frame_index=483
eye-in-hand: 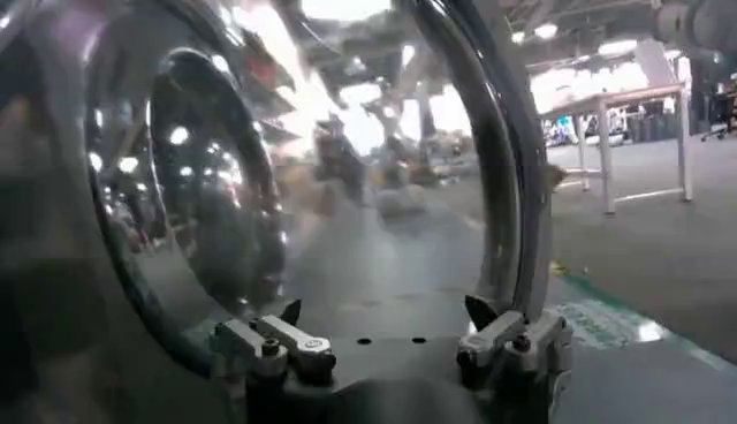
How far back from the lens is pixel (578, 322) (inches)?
about 44.2in

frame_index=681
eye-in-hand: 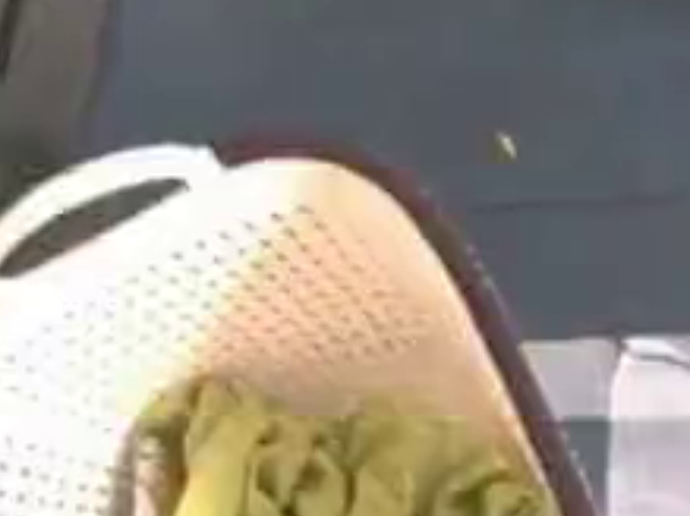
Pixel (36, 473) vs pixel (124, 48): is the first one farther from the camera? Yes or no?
no

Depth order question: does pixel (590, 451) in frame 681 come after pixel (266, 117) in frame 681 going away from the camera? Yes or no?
no

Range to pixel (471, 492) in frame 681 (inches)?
about 19.3in

